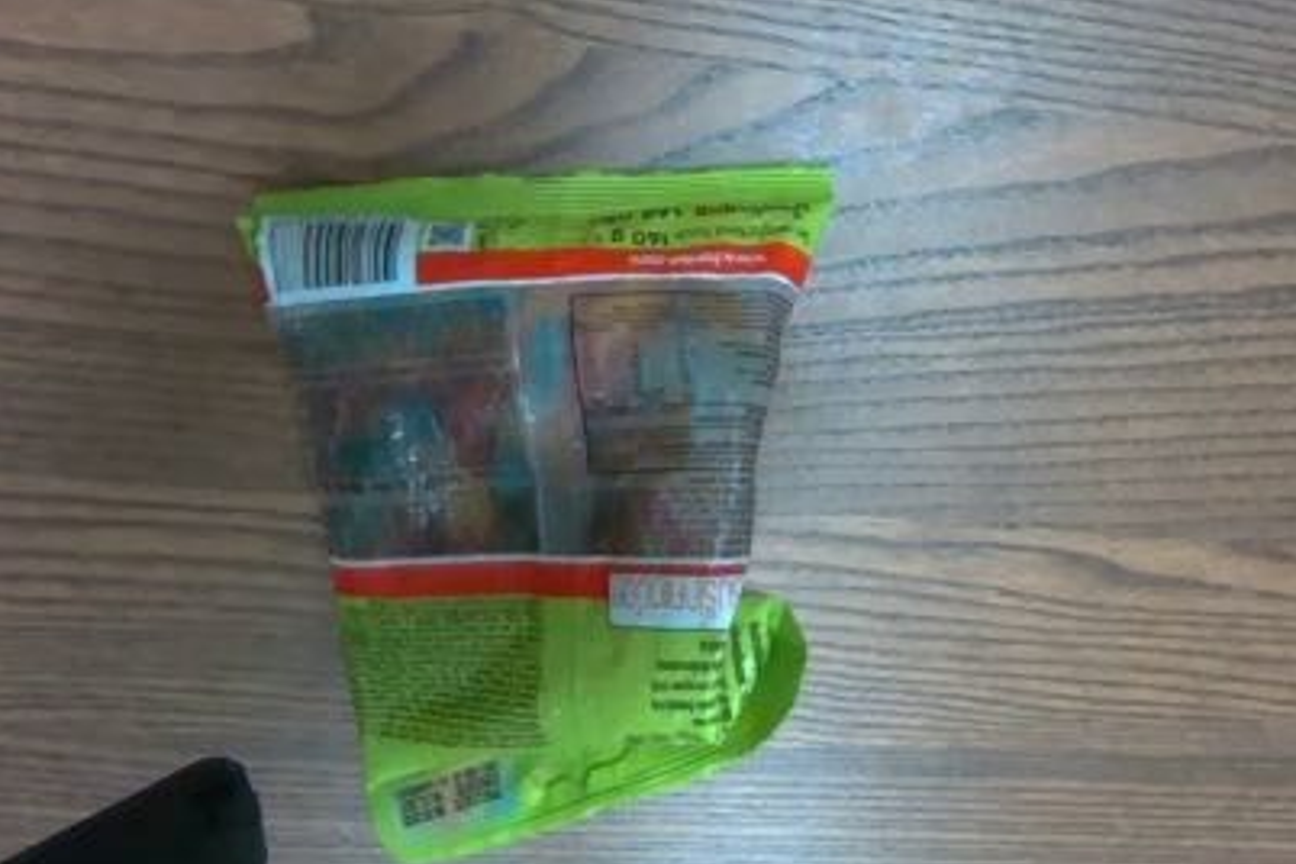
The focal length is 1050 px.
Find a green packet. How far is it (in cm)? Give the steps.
Location: (530, 320)
Edges: (533, 179), (599, 808)
Size in pixels = √((599 - 533)² + (808 - 179)²) = 632 px
Real size ≈ 15.9 cm
Distance = focal length × real size / size in pixels = 1050 × 15.9 / 632 = 26.4 cm
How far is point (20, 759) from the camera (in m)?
0.28
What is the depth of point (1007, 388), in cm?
30.3
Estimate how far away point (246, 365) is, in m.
0.27
